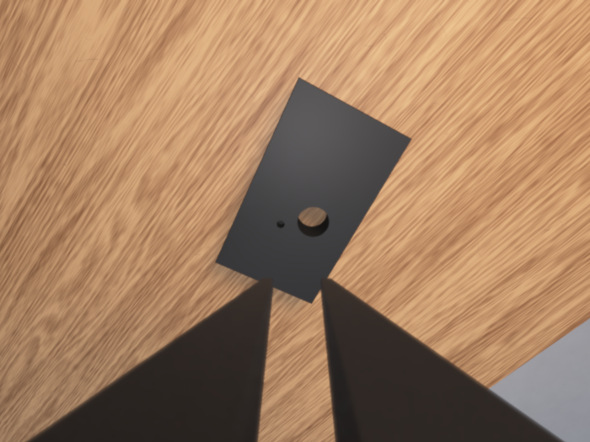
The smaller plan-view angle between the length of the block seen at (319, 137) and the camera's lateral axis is 64 degrees.
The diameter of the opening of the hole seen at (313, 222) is 0.021 metres.
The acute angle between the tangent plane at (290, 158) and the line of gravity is 90 degrees.
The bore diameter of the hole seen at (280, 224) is 0.005 metres.
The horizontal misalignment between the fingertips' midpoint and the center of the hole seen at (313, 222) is 0.019 metres.
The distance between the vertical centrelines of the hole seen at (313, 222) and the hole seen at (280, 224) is 0.022 metres.
